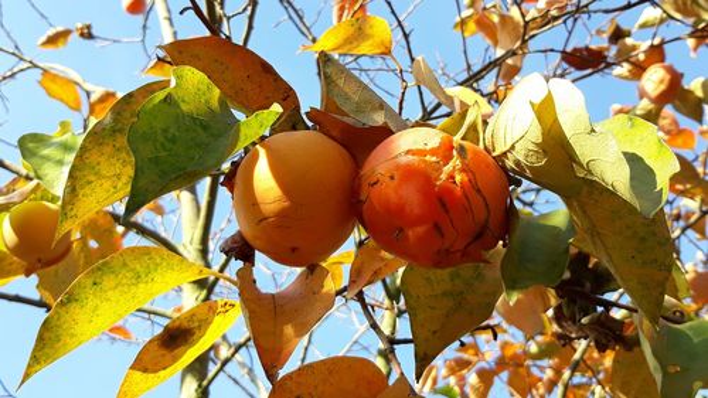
Q1. How wide must the gripper open to fit around the ripe fruit on branch at (432, 199)? Use mm.
A1. 67

Q2. Could you estimate how far the orange leaf at (240, 77) is from the camera? Use mm.
A2. 566

Q3. Hey, how wide's the thin twig at (380, 334)? Use mm.
A3. 4

Q4. width of the brown dried leaf at (283, 313)? Use mm.
A4. 50

Q5. How much distance separates the camera from the ripe fruit on branch at (432, 199)? Use mm.
A5. 488

